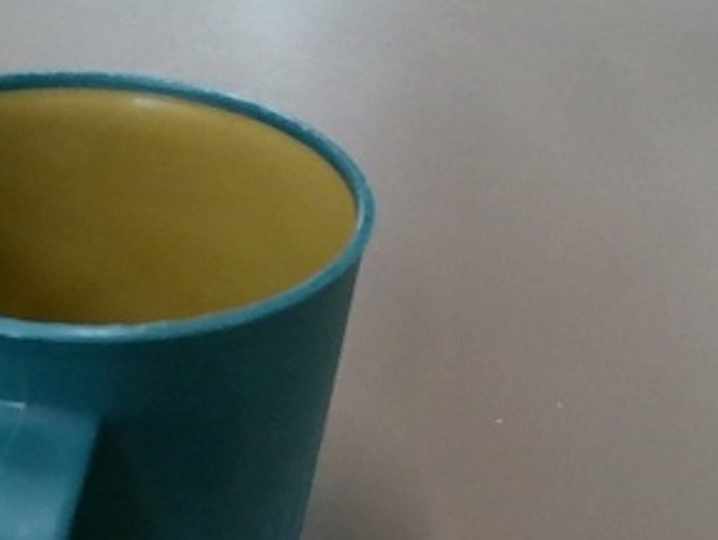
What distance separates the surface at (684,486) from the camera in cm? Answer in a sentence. The surface at (684,486) sits about 25.2 centimetres away.
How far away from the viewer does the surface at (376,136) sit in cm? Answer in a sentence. Its depth is about 42.2 centimetres.
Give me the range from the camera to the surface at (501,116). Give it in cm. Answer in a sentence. The depth is 46.9 centimetres.
